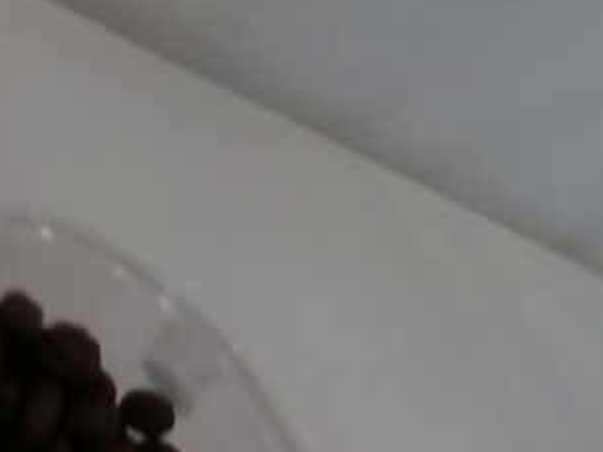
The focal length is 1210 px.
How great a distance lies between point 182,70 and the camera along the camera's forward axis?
1.566 feet

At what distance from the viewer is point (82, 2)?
447mm

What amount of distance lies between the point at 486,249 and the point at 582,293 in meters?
0.10

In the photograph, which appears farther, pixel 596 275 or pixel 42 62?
pixel 596 275

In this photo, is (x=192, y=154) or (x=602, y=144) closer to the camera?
(x=192, y=154)

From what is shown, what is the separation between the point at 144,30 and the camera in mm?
466

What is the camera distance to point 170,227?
388mm

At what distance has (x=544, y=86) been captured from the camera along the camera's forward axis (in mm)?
573

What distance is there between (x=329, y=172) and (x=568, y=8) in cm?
13.1

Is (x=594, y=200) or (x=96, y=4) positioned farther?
(x=594, y=200)

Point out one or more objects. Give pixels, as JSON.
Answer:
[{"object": "glass", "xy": [255, 449]}]

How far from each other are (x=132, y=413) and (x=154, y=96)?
24.7cm

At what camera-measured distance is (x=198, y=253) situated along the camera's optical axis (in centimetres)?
39.0

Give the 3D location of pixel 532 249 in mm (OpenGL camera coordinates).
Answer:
(127, -13, -664)

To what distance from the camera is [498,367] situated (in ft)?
1.69

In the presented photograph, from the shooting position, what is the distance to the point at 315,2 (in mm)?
483

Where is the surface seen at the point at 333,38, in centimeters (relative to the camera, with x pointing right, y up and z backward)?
(1.3, 7.8, -50.2)

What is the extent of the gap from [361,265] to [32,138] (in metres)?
0.16
